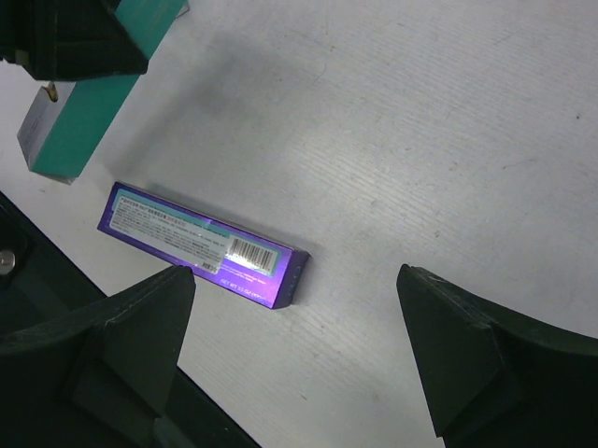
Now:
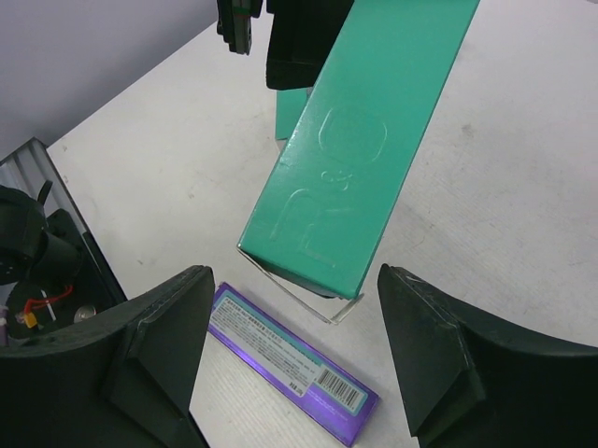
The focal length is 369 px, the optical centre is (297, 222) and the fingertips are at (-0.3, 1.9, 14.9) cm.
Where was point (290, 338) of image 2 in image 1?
[194, 218]
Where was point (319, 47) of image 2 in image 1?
out of view
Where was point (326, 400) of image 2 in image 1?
[241, 270]
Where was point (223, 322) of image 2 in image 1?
[125, 223]
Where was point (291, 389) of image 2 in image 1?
[204, 269]
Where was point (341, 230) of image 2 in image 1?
out of view
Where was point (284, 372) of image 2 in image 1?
[195, 255]
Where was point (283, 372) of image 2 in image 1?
[194, 255]
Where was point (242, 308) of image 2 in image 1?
[139, 202]
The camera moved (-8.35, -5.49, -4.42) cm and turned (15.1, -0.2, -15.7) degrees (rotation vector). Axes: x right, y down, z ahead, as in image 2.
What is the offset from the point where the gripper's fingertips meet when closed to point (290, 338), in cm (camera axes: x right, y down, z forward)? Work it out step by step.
Match in image 1: (194, 218)
Lens distortion: small
Corrected for the turn = (194, 218) rotated by (-15.1, 0.2, 15.7) degrees = (185, 287)
Parallax in x = 185 - 290 = -105 px
Pixels from centre = 185 - 297 = -112 px
Depth = (focal length * move right - pixels from centre * move ahead) / parallax = (369 * (-8.35) - (-112) * (-4.42)) / (-105) = (-3081.15 - 495.04) / (-105) = -3576.19 / (-105) = 34.1 cm
Right of the camera = (x - centre x) * depth / focal length = (290 - 297) * 34.1 / 369 = -0.6 cm
Down from the camera = (y - centre y) * depth / focal length = (338 - 222) * 34.1 / 369 = 10.7 cm
From the fingertips = (right, down, depth) - fingertips = (-0.6, 10.7, 34.1) - (-0.3, 1.9, 14.9) = (-0.3, 8.8, 19.2) cm
Between the fingers? no
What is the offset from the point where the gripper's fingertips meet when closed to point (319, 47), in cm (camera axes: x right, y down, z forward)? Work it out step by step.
Match in image 1: out of view, so can't triangulate
Depth ~ 17.5 cm
Right of the camera = (x - centre x) * depth / focal length = (319 - 297) * 17.5 / 369 = 1.0 cm
Down from the camera = (y - centre y) * depth / focal length = (47 - 222) * 17.5 / 369 = -8.3 cm
From the fingertips = (right, down, depth) - fingertips = (1.0, -8.3, 17.5) - (-0.3, 1.9, 14.9) = (1.3, -10.2, 2.6) cm
Between the fingers? no
